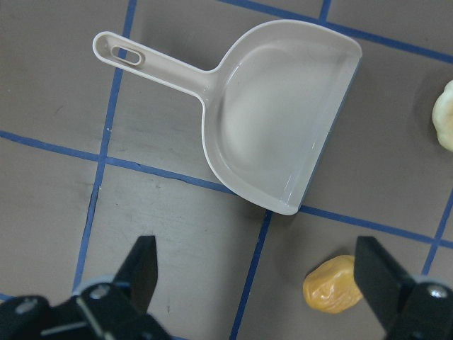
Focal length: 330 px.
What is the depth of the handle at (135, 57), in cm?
39.4
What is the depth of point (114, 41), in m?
0.405
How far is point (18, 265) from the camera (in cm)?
44.0
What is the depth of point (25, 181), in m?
0.432
